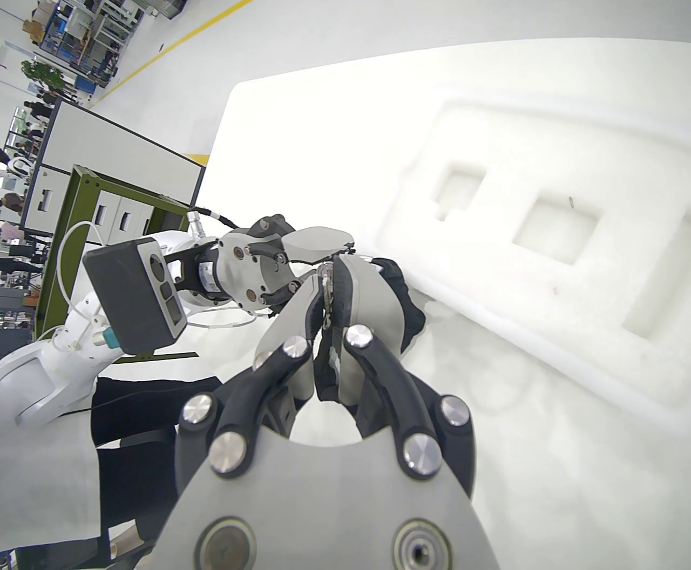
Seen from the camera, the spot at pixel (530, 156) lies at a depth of 21.9 centimeters.
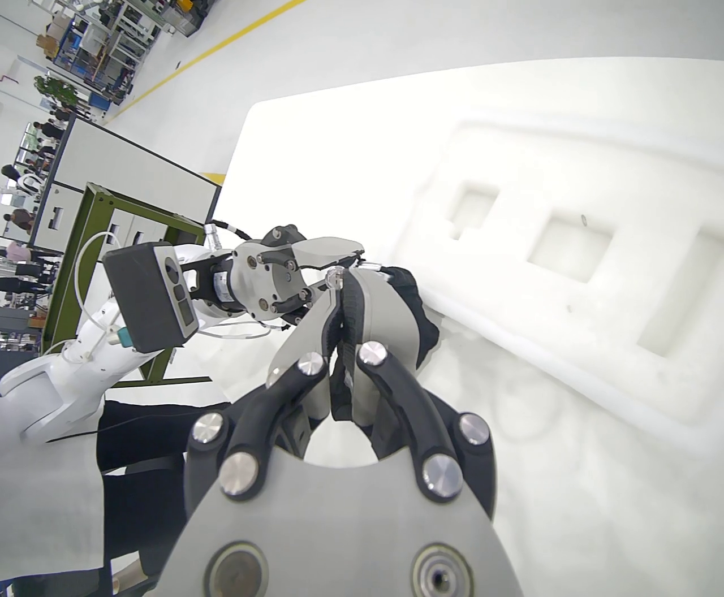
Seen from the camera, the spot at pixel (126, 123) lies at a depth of 445.7 centimeters.
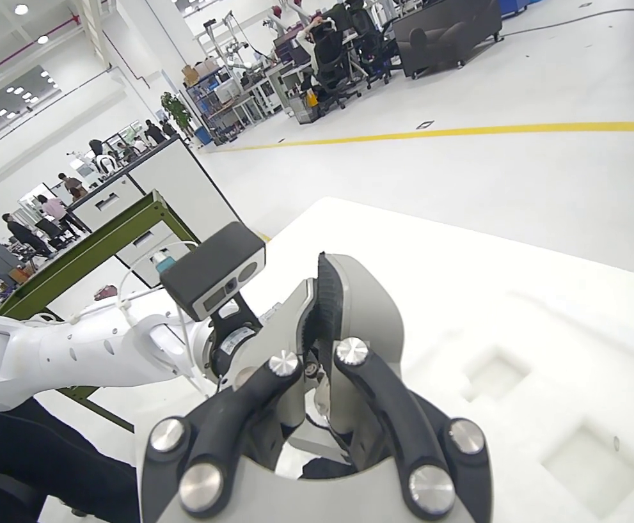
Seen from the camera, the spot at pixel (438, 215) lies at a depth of 155.5 centimeters.
